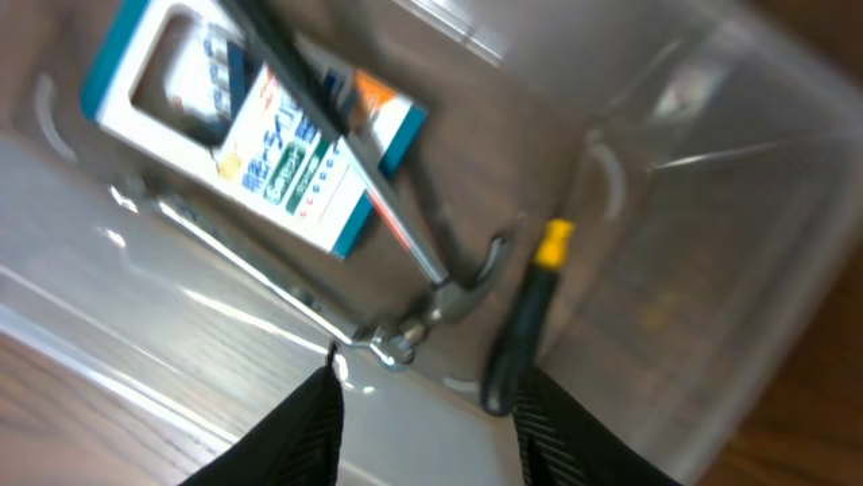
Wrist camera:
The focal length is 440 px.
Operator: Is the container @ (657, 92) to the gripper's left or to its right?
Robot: Right
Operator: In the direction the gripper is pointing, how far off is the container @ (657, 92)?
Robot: 0.162 m
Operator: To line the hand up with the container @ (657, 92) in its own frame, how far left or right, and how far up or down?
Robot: Right: 0.116 m / up: 0.048 m
